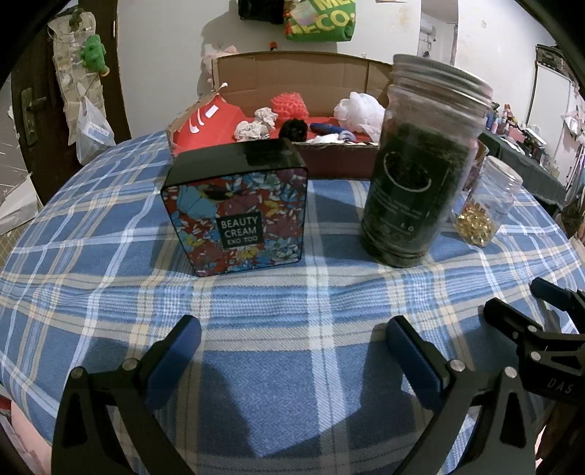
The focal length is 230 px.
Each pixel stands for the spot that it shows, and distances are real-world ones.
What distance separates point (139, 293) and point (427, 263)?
197mm

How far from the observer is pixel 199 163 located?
96mm

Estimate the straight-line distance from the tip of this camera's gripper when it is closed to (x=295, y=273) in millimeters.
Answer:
23

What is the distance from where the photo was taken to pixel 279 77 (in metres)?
0.313

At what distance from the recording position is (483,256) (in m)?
0.146

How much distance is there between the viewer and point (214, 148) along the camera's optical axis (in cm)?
10.8

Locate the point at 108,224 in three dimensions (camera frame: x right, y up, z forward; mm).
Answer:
(-180, 28, 163)

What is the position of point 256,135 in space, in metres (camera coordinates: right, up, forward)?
(-0.049, 0.158, 0.266)

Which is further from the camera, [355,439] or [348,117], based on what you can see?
[348,117]

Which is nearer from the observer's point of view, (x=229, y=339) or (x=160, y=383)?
(x=160, y=383)

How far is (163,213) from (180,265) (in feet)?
0.220

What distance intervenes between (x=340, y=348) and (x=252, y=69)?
43.1cm

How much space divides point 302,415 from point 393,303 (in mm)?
79

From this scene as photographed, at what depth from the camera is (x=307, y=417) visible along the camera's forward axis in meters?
0.080

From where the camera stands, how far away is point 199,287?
4.82 inches

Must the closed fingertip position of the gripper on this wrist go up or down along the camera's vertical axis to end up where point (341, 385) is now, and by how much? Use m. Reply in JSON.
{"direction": "down", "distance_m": 0.027}

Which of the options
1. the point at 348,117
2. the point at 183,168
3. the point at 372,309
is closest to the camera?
the point at 183,168

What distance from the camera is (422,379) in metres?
0.065

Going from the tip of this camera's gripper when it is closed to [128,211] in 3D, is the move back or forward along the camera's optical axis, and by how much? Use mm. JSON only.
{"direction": "forward", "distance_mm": 46}

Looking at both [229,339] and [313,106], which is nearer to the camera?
[229,339]

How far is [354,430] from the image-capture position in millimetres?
74

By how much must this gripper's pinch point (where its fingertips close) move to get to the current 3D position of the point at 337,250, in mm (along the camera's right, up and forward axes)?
(30, 37, 17)

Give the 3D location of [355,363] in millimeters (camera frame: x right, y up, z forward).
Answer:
(30, -53, 97)

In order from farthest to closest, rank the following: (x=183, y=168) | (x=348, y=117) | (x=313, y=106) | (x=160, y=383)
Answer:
(x=313, y=106)
(x=348, y=117)
(x=183, y=168)
(x=160, y=383)

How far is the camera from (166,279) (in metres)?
0.126

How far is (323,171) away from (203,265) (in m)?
0.134

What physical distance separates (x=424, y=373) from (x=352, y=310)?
0.057 meters
